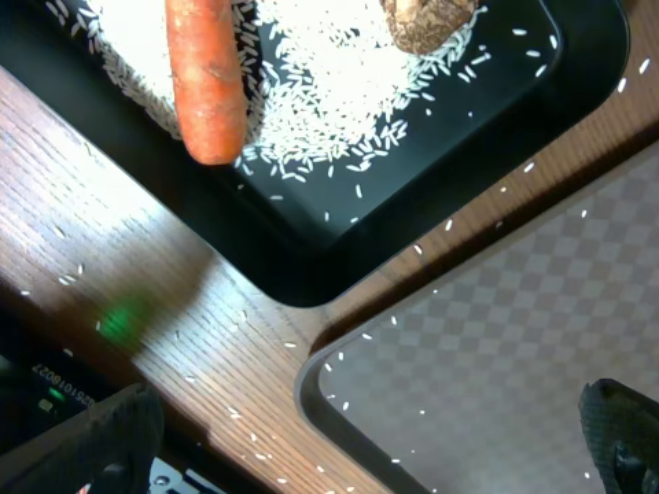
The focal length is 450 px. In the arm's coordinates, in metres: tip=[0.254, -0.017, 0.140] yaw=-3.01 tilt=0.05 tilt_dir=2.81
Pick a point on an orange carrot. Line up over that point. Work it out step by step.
Orange carrot: pixel (206, 67)
Where the gripper would land: (359, 180)
Offset right in the picture ≈ -0.060 m
Offset up in the picture ≈ 0.055 m
Picture right, in the arm's axes = (cos(yaw), sin(yaw)) = (cos(-3.01), sin(-3.01)) = (-0.991, -0.131)
Picture up, in the arm's axes = (-sin(yaw), cos(yaw)) = (0.131, -0.991)
Move = offset right × picture right + offset up × picture up = -0.060 × (-0.991, -0.131) + 0.055 × (0.131, -0.991) = (0.067, -0.047) m
Goal = tip + move = (0.254, -0.017) + (0.067, -0.047) = (0.321, -0.064) m
Distance to move = √(0.067² + (-0.047)²) = 0.082 m
Lined up before moving (within 0.02 m)? 0.082 ≥ 0.02, so no
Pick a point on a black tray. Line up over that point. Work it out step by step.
Black tray: pixel (304, 255)
Where the gripper would land: (359, 180)
Offset right in the picture ≈ -0.030 m
Offset up in the picture ≈ -0.041 m
Picture right, in the arm's axes = (cos(yaw), sin(yaw)) = (cos(-3.01), sin(-3.01)) = (-0.991, -0.131)
Picture up, in the arm's axes = (-sin(yaw), cos(yaw)) = (0.131, -0.991)
Move = offset right × picture right + offset up × picture up = -0.030 × (-0.991, -0.131) + (-0.041) × (0.131, -0.991) = (0.024, 0.045) m
Goal = tip + move = (0.254, -0.017) + (0.024, 0.045) = (0.278, 0.028) m
Distance to move = √(0.024² + 0.045²) = 0.051 m
Lined up before moving (within 0.02 m)? 0.051 ≥ 0.02, so no
